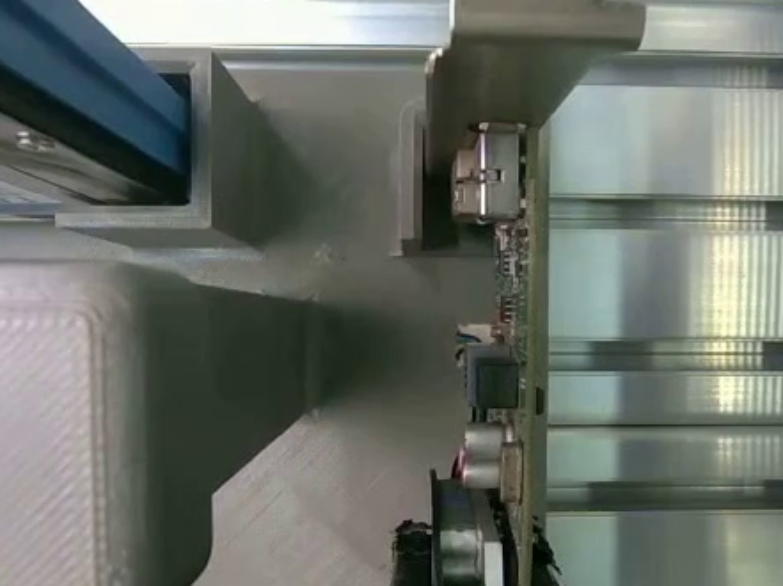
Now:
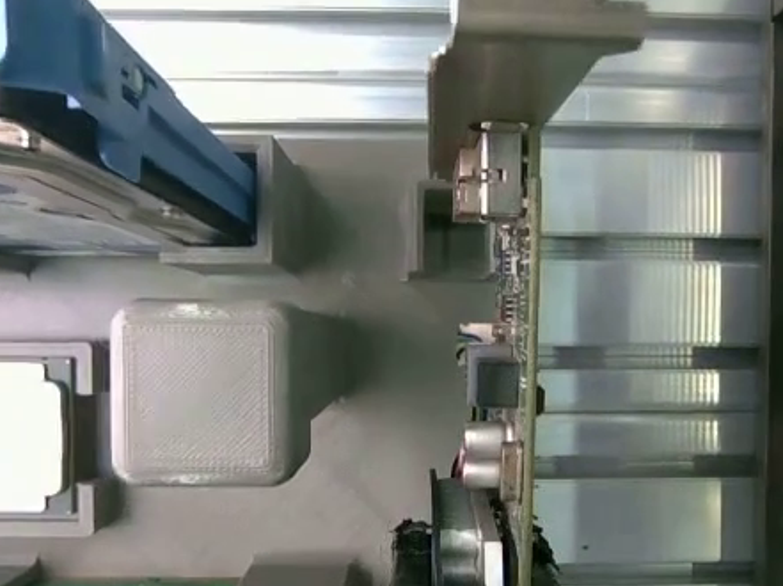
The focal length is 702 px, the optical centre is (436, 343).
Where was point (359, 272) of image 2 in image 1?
[339, 245]
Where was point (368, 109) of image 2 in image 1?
[352, 31]
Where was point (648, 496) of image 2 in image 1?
[710, 532]
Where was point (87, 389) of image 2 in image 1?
out of view
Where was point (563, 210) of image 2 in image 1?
[603, 166]
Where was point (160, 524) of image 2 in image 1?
hidden
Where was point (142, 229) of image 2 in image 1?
[9, 175]
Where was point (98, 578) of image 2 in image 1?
out of view
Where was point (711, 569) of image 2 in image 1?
out of view
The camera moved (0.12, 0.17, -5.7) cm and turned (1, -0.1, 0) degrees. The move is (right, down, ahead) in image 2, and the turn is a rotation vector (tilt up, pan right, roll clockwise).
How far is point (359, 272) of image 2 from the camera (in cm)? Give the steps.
In image 1: (339, 245)
Lens distortion: small
Corrected for the turn = (339, 245) rotated by (-1, 0.1, 0) degrees = (340, 257)
Shift in x = 340 - 359 = -19 px
Pixels from centre = 340 - 436 = -96 px
Depth = (focal length * move right - pixels from centre * move ahead) / shift = (702 * 0.12 - (-96) * (-5.7)) / (-19) = (84.24 - 547.2) / (-19) = -462.96 / (-19) = 24.4 cm
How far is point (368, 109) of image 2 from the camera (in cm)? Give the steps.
In image 1: (352, 31)
Lens distortion: small
Corrected for the turn = (352, 31) rotated by (-1, 0.1, 0) degrees = (354, 46)
Shift in y = 46 - 109 = -63 px
Pixels from centre = 46 - 343 = -297 px
Depth = (focal length * move down - pixels from centre * move ahead) / shift = (702 * 0.17 - (-297) * (-5.7)) / (-63) = (119.34 - 1692.9) / (-63) = -1573.56 / (-63) = 25.0 cm
